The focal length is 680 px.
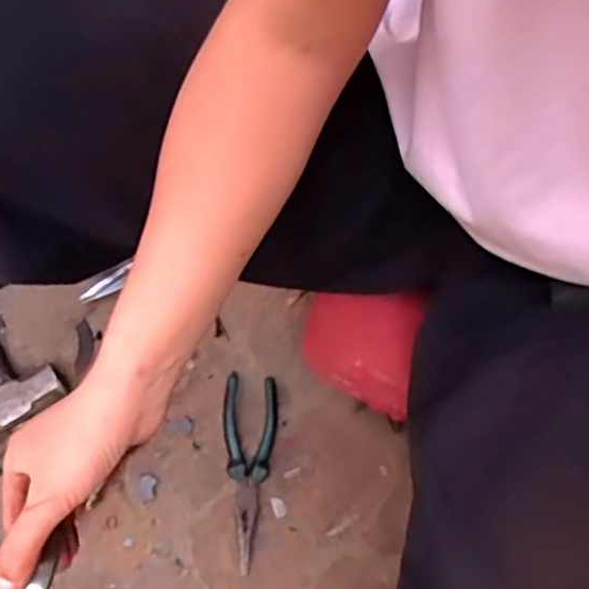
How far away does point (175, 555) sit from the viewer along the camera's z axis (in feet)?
2.321

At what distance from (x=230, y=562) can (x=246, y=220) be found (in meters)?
0.450

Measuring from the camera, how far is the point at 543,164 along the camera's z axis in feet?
1.085

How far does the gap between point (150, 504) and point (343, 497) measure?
0.200 metres

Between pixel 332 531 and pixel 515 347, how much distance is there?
366mm

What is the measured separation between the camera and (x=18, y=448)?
1.304ft

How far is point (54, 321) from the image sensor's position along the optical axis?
74.4cm

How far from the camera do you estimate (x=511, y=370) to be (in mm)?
440

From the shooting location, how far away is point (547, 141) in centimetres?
32.0

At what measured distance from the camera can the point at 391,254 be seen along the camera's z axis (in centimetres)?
52.2

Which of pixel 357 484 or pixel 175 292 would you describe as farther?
pixel 357 484

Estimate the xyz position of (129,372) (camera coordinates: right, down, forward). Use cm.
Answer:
(-9.1, 4.2, 37.3)

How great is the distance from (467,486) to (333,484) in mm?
337

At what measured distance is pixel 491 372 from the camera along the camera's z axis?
1.474 feet

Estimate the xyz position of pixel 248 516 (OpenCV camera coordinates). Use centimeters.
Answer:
(-4.9, 22.0, 71.6)

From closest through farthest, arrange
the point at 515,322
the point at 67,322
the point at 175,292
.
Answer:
the point at 175,292 < the point at 515,322 < the point at 67,322

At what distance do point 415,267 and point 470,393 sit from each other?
0.375 feet

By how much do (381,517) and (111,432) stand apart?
439mm

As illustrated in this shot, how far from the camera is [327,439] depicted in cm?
76.2

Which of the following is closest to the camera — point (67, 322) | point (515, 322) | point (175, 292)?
point (175, 292)

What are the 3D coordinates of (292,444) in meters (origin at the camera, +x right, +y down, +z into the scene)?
(-0.004, 0.157, 0.754)
